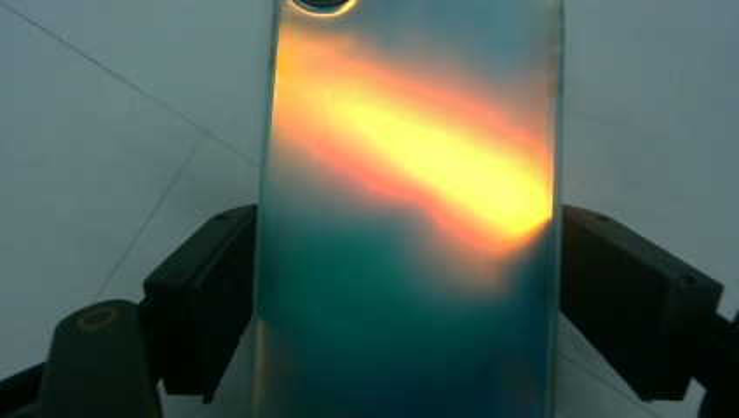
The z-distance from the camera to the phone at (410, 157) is three inches.
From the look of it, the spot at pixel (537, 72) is three inches from the camera.
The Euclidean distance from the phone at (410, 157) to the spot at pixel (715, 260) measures four inches.
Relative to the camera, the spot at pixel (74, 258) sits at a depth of four inches.
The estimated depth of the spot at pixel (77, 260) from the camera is four inches.
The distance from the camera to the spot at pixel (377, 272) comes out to three inches.
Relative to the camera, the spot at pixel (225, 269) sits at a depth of three inches.
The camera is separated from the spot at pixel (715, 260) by four inches.
